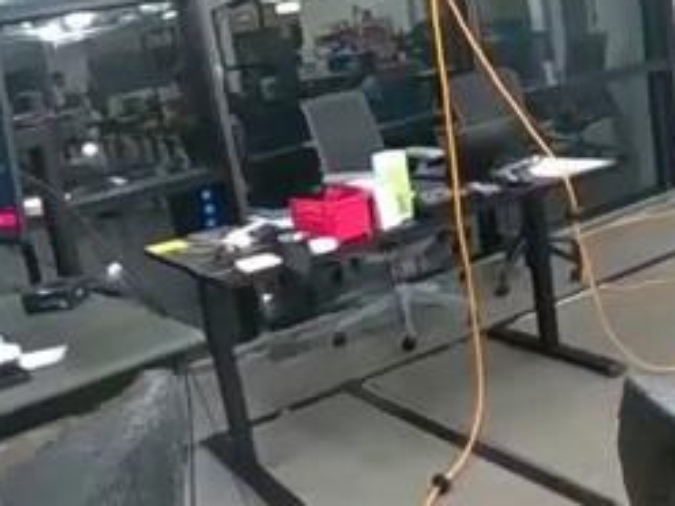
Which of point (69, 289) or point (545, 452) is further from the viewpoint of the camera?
point (545, 452)

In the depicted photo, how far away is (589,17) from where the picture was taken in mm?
5388

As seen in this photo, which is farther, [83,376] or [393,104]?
[393,104]

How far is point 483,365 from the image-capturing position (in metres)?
3.685

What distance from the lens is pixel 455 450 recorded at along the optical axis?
3026mm

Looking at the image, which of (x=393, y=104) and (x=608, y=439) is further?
(x=393, y=104)

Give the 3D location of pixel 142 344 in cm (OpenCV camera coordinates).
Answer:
(-29.9, 14.0, 135.7)

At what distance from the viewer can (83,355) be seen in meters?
1.353

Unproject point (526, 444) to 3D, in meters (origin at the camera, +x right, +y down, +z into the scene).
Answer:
(0.636, 0.644, 2.959)

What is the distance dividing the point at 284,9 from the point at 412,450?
7.218 ft

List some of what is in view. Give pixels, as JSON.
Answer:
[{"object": "glass wall", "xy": [74, 66]}]

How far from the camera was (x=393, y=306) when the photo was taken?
4.271 metres

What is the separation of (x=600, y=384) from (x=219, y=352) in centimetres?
145.4

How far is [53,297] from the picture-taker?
5.373 ft

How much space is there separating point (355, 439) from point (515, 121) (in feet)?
4.487

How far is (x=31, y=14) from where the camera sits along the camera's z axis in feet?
11.819

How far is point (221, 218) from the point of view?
12.783ft

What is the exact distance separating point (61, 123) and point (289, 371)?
4.745 ft
